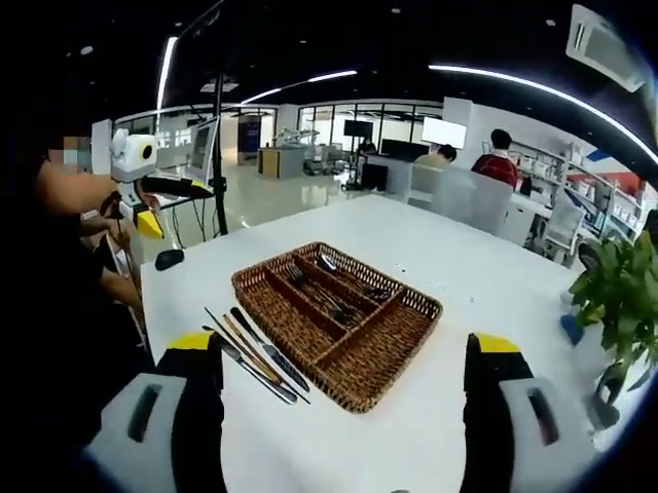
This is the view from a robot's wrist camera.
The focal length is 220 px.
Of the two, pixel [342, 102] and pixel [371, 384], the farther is pixel [342, 102].
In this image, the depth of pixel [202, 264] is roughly 1.6ft.
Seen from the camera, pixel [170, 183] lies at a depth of 0.9ft.
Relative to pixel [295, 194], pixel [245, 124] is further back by 4.7ft.
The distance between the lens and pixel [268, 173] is 16.8ft.
